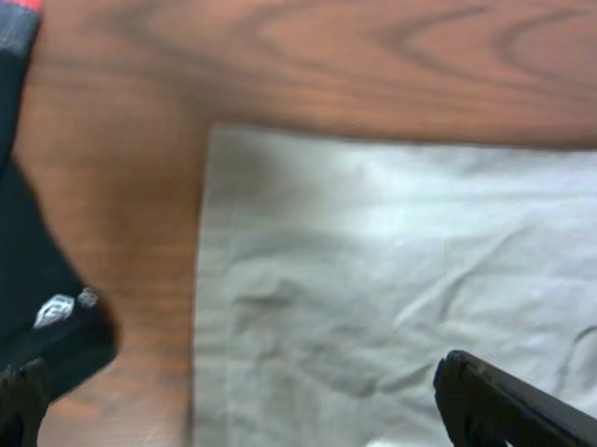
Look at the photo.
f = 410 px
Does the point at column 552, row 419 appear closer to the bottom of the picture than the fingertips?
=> Yes.
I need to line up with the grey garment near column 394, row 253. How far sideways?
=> Around 0.098 m right.
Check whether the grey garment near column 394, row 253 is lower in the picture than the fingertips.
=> No.
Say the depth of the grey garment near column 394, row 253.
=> Roughly 0.266 m.
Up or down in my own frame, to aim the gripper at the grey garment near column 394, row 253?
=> Move the gripper down.
